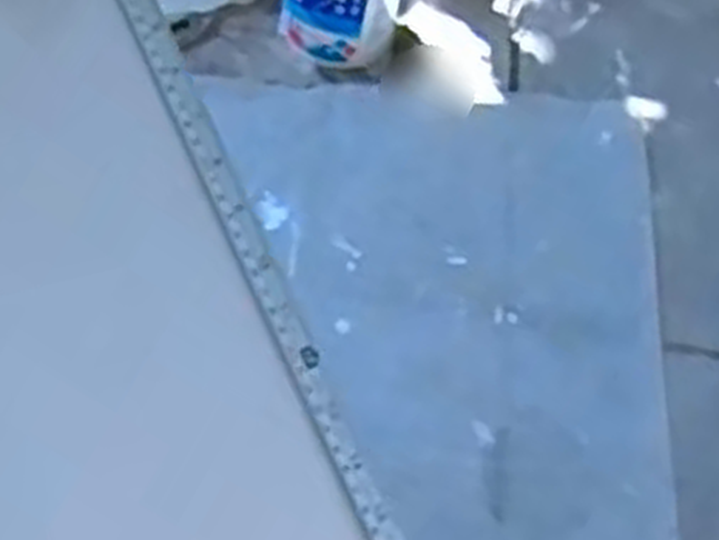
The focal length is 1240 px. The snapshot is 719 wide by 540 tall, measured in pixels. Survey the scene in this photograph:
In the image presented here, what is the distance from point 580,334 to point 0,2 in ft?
3.861

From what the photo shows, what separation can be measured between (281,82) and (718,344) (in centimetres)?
73.1

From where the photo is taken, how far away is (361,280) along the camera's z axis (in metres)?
1.686

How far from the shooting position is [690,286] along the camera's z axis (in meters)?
1.730

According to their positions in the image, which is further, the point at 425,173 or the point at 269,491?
the point at 425,173

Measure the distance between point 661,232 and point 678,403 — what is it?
10.68 inches

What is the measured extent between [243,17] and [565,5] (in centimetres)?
49.4

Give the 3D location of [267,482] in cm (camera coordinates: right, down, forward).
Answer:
(-4.1, 9.4, 54.7)

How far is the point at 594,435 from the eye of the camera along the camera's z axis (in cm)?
155.4

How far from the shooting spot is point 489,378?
63.26 inches

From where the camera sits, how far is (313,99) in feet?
6.150

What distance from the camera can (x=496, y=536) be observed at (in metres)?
1.488

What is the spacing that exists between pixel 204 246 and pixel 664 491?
3.542ft

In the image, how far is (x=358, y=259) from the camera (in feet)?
5.594

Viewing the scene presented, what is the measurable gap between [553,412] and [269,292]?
1.065m

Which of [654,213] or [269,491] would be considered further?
[654,213]

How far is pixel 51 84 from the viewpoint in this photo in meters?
0.592

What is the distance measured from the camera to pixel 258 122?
1.823 metres

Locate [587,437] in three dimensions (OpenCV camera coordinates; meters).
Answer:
(0.281, 0.209, 1.555)

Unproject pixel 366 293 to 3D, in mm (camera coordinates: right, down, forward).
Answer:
(8, 33, 1672)
